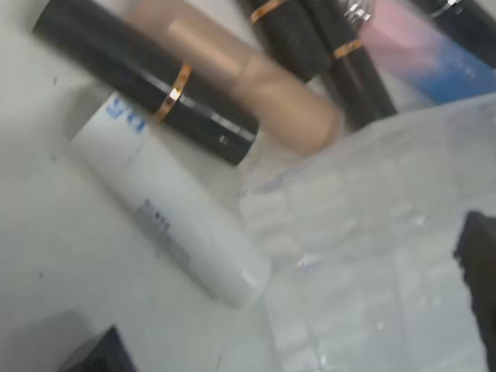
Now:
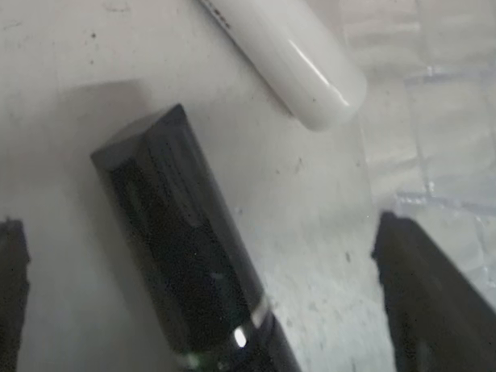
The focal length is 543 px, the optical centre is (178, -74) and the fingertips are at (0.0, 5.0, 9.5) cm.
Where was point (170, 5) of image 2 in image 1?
[110, 228]
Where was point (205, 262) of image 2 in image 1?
out of view
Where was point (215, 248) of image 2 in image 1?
out of view
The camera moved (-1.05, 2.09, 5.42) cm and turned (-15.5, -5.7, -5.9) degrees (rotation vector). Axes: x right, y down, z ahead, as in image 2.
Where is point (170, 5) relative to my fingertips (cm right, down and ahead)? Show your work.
Match in image 1: (110, 228)
Lens distortion: small, but non-square pixels can throw off triangulation
Depth ≈ 13.3 cm
Right of the camera = (x - centre x) × depth / focal length = (170 - 178) × 13.3 / 543 = -0.2 cm
Down from the camera = (y - centre y) × depth / focal length = (5 - (-74)) × 13.3 / 543 = 1.9 cm
Offset = (right, down, depth) - fingertips = (-0.2, 1.9, 13.3) - (0.0, 5.0, 9.5) = (-0.2, -3.1, 3.8) cm
If I closed now, would that point be between the fingertips? no
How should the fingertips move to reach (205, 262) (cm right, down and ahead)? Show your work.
Match in image 1: out of view, so can't triangulate
Depth ≈ 10.5 cm
Right of the camera ≈ 0.5 cm
Down from the camera ≈ 6.1 cm
Offset = (right, down, depth) - fingertips = (0.5, 6.1, 10.5) - (0.0, 5.0, 9.5) = (0.5, 1.1, 1.0) cm
If I closed now, would that point be between the fingertips? maybe
